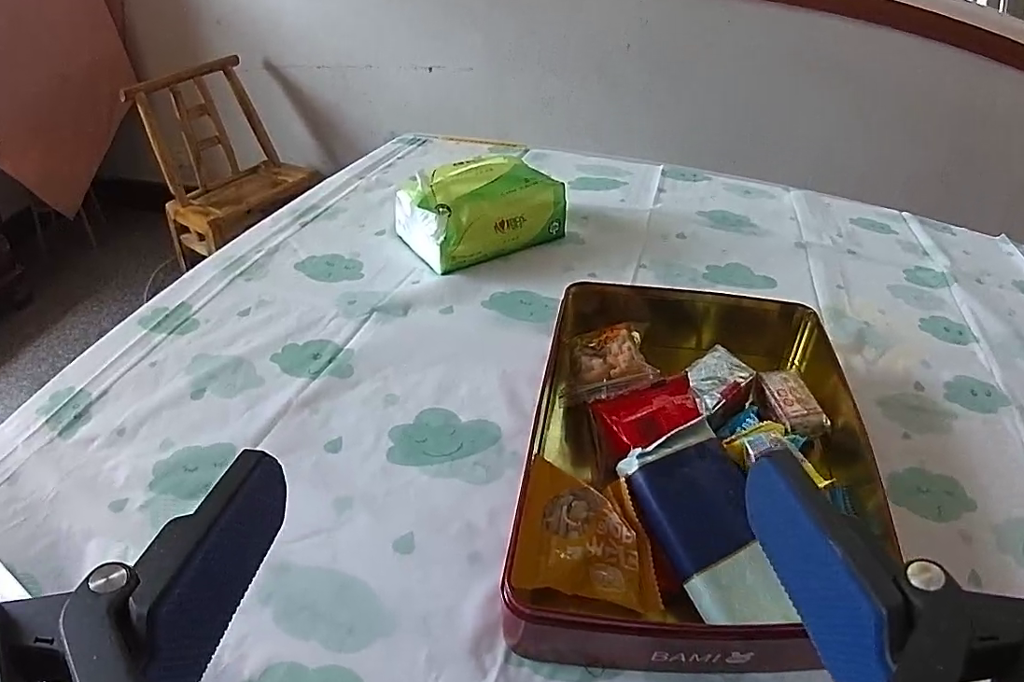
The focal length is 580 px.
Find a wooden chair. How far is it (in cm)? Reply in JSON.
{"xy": [211, 182], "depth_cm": 150.9}
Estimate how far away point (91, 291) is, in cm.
155.3
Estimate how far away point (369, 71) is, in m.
1.49
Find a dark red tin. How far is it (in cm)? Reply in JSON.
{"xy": [659, 655], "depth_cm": 19.3}
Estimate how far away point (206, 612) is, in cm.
6.9
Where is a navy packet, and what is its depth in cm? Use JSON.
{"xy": [692, 504], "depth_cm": 24.3}
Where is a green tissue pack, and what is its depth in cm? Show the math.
Pixel: (482, 215)
Edge pixels: (396, 234), (561, 182)
Apparent size = √((561 - 396)² + (234 - 182)²) = 173 px
True size ≈ 15.8 cm
Distance from the camera = focal length × true size / apparent size = 580 × 15.8 / 173 = 53.0 cm
